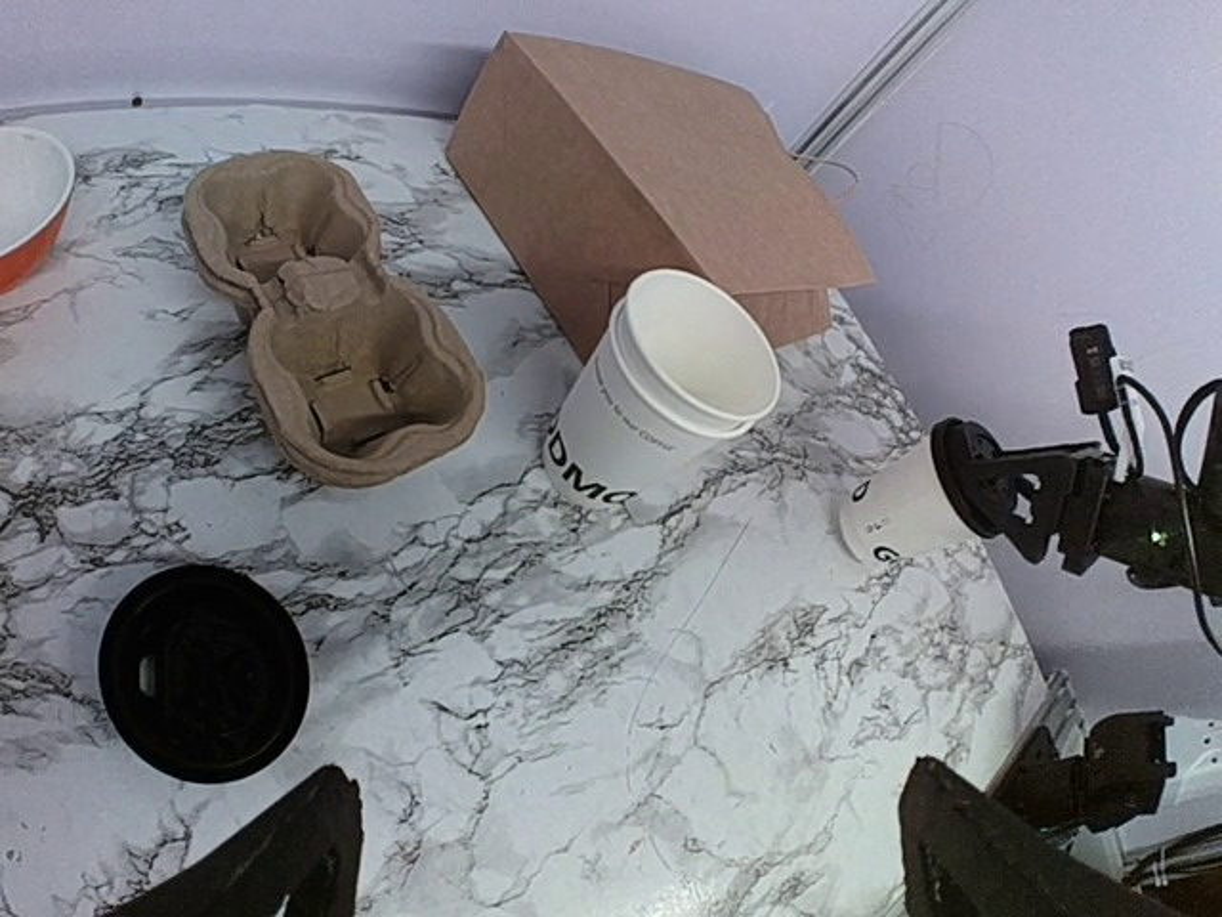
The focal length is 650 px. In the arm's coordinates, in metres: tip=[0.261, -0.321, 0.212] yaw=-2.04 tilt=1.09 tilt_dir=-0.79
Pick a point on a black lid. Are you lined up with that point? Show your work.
Black lid: pixel (201, 658)
Where the gripper would land if it went straight down: (388, 813)
Offset right in the picture ≈ -0.091 m
Offset up in the picture ≈ 0.051 m
Picture right, in the arm's axes = (cos(yaw), sin(yaw)) = (cos(-2.04), sin(-2.04)) = (-0.452, -0.892)
Picture up, in the arm's axes = (-sin(yaw), cos(yaw)) = (0.892, -0.452)
Move = offset right × picture right + offset up × picture up = -0.091 × (-0.452, -0.892) + 0.051 × (0.892, -0.452) = (0.087, 0.058) m
New position = tip + move = (0.261, -0.321) + (0.087, 0.058) = (0.348, -0.263) m
Length of the move = √(0.087² + 0.058²) = 0.105 m
Lined up (within 0.02 m)? 0.105 ≥ 0.02, so no
